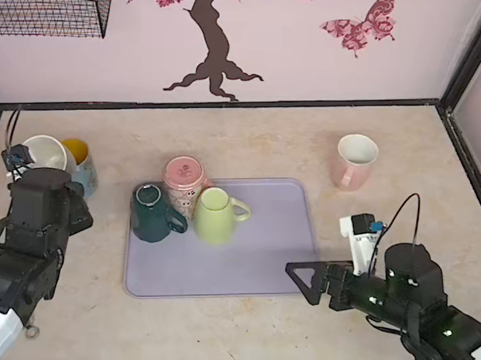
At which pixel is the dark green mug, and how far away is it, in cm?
(154, 218), 94.4 cm
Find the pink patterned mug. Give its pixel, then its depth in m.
(351, 166), 0.987 m
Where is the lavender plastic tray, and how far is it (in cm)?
(278, 230), 100.1 cm
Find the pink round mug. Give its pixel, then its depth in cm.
(186, 178), 96.0 cm
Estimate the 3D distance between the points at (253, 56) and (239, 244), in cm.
47.1
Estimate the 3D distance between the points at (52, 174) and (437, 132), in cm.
97.3
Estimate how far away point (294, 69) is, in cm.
121.9
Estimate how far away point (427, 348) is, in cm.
61.1
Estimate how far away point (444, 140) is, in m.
1.167
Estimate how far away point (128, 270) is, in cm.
95.3
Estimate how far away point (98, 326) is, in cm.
88.9
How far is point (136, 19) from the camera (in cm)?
109.8
